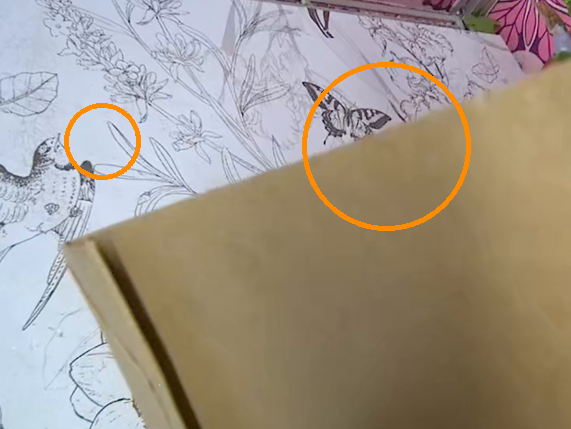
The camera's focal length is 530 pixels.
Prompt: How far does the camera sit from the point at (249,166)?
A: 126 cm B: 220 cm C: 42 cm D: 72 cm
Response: C

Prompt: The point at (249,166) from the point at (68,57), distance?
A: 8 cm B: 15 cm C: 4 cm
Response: B

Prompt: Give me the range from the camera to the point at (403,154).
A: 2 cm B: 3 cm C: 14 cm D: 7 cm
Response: D

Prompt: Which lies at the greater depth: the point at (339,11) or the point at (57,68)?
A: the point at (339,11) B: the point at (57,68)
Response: A

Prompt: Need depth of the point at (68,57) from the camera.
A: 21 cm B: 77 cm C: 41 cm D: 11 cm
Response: C

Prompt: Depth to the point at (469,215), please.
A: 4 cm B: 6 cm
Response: B

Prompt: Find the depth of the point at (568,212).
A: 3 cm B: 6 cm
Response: B

